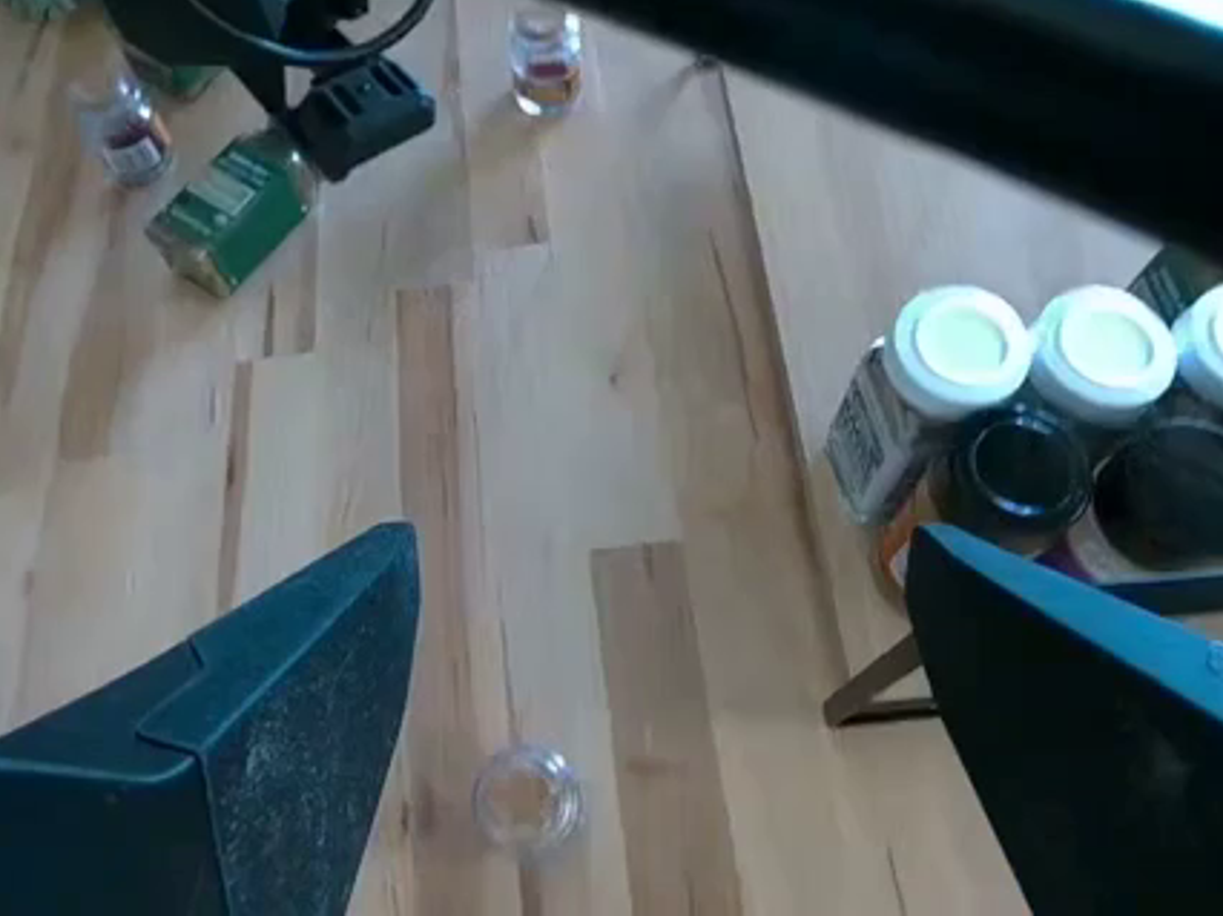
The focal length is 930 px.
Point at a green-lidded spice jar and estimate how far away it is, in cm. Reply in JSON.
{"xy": [233, 213], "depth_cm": 48.7}
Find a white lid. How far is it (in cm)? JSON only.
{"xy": [1100, 371], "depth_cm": 29.8}
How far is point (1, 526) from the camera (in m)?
0.452
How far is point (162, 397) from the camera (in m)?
0.483
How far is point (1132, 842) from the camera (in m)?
0.070
